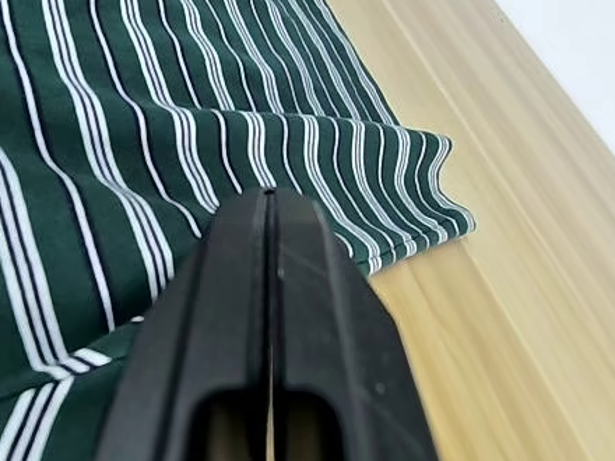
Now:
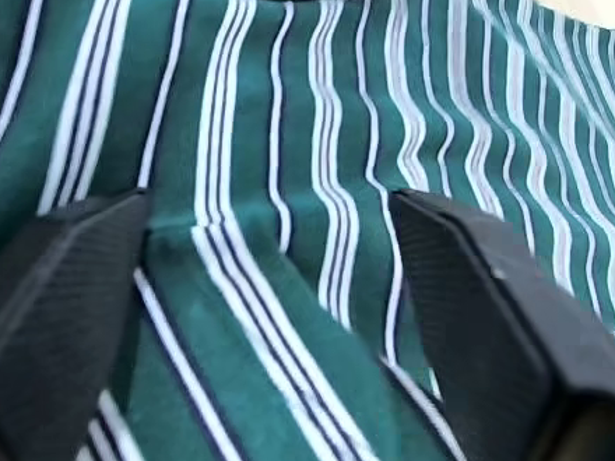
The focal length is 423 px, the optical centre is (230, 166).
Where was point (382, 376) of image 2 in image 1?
moved
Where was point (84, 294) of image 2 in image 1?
on the gripper
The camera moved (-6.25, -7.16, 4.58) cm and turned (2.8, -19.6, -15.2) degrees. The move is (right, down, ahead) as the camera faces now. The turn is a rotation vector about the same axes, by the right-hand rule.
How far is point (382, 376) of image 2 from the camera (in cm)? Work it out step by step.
Match in image 1: it moved, so can't triangulate
Estimated depth: about 10.6 cm
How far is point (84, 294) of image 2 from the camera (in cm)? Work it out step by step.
Match in image 1: it moves with the camera, so can't triangulate
Estimated depth: about 7.0 cm
